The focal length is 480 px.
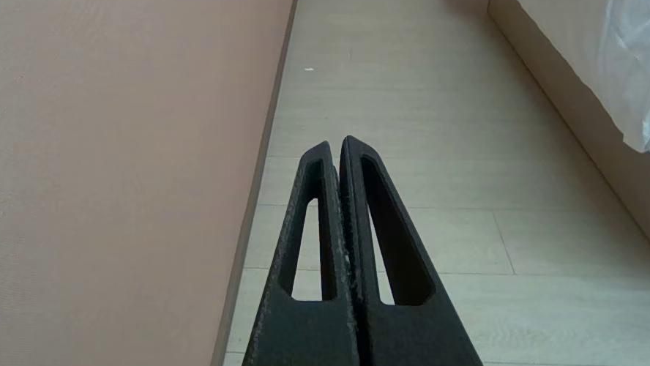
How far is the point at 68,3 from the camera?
1.157 ft

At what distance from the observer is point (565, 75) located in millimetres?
1421

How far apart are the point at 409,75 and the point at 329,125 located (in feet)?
1.408

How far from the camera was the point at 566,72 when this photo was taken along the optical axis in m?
1.419

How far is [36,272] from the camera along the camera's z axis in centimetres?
31.9

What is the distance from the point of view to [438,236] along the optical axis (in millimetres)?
1087

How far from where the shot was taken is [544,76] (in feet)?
5.163

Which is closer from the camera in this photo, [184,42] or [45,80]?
[45,80]

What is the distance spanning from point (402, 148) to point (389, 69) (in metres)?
0.491

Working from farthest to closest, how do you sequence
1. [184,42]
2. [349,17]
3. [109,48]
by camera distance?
[349,17]
[184,42]
[109,48]

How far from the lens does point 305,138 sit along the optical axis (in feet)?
4.532

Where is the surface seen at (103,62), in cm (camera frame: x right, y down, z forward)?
(-19.8, -10.8, 41.1)

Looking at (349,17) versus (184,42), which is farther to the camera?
(349,17)

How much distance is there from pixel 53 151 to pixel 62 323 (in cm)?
13.2

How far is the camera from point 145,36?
0.504 m

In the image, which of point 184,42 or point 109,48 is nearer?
point 109,48

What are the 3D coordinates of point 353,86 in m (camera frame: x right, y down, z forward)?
(0.090, -0.330, 1.626)

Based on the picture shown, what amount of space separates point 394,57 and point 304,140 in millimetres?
631

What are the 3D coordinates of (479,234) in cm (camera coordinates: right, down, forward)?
(34.1, 11.5, 109.1)

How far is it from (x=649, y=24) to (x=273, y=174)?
0.839 m

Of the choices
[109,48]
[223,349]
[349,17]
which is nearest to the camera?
[109,48]

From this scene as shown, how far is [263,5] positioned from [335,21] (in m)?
0.834

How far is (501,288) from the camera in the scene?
0.974 metres
